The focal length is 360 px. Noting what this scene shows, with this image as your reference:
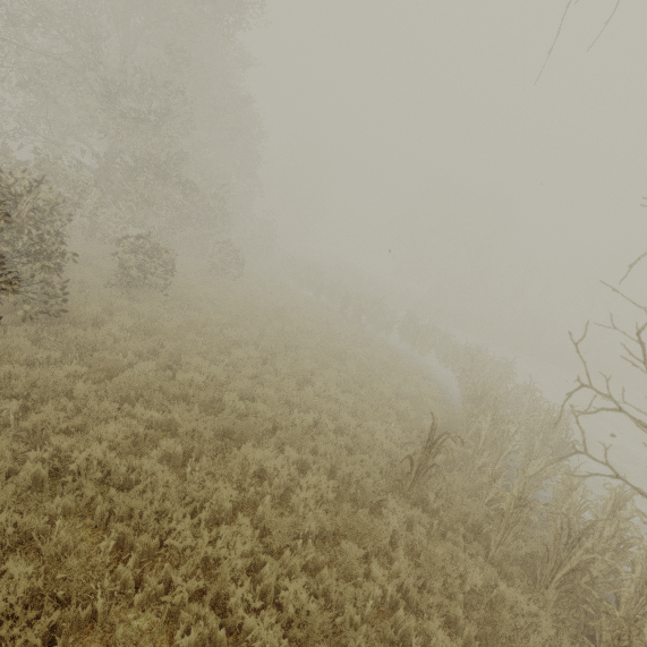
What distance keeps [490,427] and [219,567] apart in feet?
23.7

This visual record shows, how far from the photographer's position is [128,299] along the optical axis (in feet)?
42.7

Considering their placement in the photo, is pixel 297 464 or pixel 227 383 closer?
pixel 297 464

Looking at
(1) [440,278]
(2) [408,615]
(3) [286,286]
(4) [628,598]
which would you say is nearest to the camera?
(2) [408,615]

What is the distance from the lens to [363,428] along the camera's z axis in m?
9.35

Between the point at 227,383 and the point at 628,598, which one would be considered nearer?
the point at 628,598

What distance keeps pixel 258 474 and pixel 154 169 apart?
42.9ft

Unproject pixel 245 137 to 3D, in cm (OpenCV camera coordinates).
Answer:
(-549, -1315, 2522)

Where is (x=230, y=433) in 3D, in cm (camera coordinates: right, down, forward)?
(-184, 218, 735)

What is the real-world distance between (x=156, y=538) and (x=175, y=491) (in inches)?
29.1

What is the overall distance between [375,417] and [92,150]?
18792 mm

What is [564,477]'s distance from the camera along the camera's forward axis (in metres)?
7.83

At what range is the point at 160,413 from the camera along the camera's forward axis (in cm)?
726

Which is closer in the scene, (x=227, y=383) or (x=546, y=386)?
(x=227, y=383)

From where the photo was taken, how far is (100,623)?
13.1ft

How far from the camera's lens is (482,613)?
197 inches

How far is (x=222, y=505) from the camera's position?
5.63 metres

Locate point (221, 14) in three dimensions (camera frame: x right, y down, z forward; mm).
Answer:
(-4294, -13082, 14926)

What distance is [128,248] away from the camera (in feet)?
42.6

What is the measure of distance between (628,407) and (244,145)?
113ft

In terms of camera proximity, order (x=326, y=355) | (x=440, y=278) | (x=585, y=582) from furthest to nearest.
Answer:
(x=440, y=278), (x=326, y=355), (x=585, y=582)
